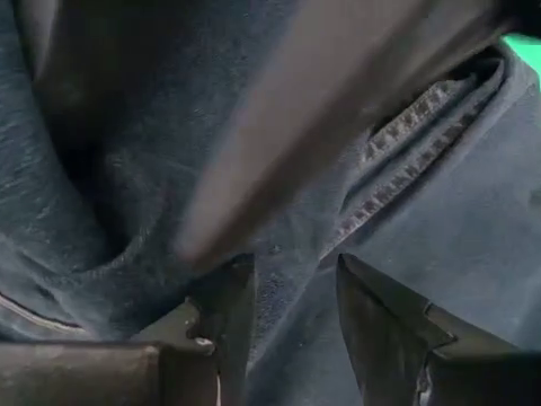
depth at pixel 327,340 (centimeters): 21
pixel 500,229 ↔ pixel 503,384 distance (centimeters): 24
pixel 500,229 distance from viewpoint (centimeters): 25
